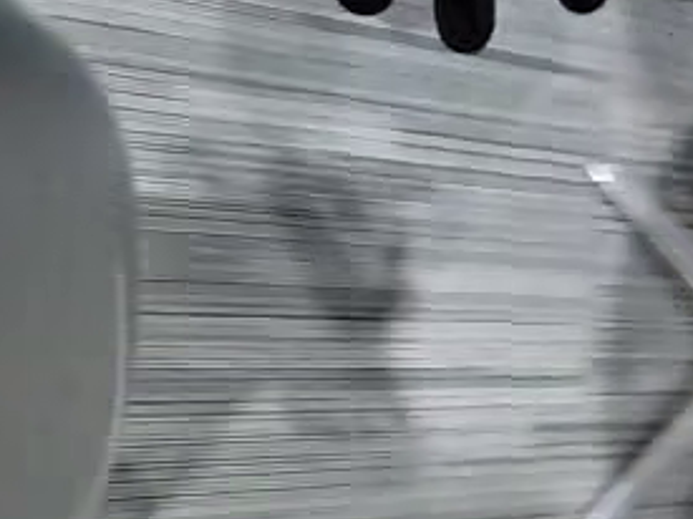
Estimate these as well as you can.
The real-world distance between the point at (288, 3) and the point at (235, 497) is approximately 36.6 cm.
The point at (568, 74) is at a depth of 64.6 cm.
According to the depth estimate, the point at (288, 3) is 59.7 cm from the camera.
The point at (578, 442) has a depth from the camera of 65.8 cm.
